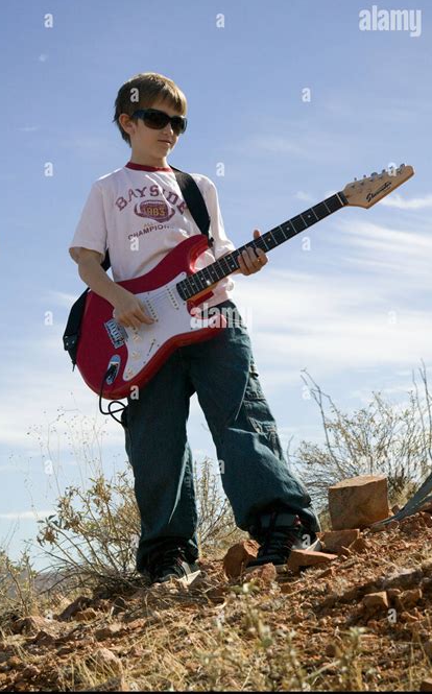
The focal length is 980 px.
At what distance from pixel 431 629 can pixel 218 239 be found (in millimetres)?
2522

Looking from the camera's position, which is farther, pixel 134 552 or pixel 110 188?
pixel 134 552

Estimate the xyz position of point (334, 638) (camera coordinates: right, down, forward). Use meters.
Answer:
(0.39, 0.97, 3.27)

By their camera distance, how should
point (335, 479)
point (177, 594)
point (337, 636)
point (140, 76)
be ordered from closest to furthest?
1. point (337, 636)
2. point (177, 594)
3. point (140, 76)
4. point (335, 479)

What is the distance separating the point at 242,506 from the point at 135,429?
0.72 m

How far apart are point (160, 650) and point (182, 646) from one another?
10 cm

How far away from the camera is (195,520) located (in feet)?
16.9

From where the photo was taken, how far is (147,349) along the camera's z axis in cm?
483

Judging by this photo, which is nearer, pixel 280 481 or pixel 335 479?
pixel 280 481

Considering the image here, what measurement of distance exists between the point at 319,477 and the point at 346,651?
516 cm

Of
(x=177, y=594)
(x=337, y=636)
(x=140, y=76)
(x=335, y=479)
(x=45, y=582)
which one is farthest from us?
(x=335, y=479)

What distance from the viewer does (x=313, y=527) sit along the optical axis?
4815 mm

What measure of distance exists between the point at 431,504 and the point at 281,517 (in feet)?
2.46

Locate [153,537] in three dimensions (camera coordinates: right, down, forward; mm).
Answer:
(-313, 962, 4964)

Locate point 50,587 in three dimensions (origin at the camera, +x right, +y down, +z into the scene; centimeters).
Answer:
(-104, 151, 618)

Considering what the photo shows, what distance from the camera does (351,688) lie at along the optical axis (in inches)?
112

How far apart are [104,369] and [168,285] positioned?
54 cm

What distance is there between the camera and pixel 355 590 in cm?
360

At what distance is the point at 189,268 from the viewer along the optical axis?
484cm

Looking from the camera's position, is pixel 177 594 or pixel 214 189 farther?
pixel 214 189

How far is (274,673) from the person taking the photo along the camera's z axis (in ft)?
9.36

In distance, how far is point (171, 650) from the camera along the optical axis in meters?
3.58

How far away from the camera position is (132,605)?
14.8 ft
